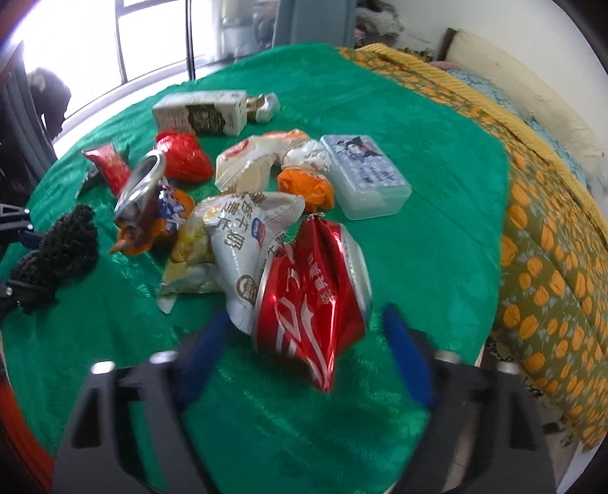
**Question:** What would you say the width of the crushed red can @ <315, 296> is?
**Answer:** It's about 5.1cm across.

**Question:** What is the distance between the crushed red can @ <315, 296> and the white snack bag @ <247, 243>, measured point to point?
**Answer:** It comes to 4.2cm.

